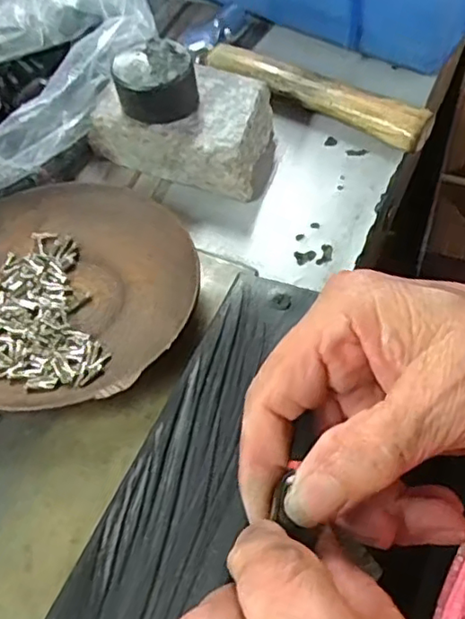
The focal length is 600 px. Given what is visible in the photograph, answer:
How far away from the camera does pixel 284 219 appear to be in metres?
0.300

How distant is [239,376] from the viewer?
23.7 cm

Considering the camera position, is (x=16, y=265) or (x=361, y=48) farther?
(x=361, y=48)

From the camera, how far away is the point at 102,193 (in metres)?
0.293

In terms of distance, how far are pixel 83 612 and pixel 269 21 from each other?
354mm

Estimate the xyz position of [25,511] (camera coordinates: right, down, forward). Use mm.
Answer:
(-73, 75, 222)

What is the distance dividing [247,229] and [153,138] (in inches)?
2.40

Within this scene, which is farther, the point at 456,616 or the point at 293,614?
the point at 456,616

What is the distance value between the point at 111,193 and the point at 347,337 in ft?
0.524

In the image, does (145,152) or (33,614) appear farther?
(145,152)

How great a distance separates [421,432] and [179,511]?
9.5 centimetres

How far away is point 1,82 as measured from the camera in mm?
362

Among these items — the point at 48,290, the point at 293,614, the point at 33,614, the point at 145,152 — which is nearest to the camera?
the point at 293,614

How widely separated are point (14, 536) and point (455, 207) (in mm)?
816

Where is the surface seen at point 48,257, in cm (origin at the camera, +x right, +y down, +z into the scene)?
(-7.9, -2.1, 28.3)

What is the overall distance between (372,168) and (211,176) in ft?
0.280

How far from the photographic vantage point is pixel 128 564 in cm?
19.8

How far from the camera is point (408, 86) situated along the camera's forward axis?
0.370 metres

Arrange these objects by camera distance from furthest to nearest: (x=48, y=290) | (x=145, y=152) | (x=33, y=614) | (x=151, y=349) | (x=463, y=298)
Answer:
(x=145, y=152)
(x=48, y=290)
(x=151, y=349)
(x=33, y=614)
(x=463, y=298)

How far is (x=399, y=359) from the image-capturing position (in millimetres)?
171

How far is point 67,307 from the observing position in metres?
0.267

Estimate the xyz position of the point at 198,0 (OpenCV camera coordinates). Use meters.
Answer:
(-0.018, -0.201, 0.424)

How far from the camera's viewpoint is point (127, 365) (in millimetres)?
243
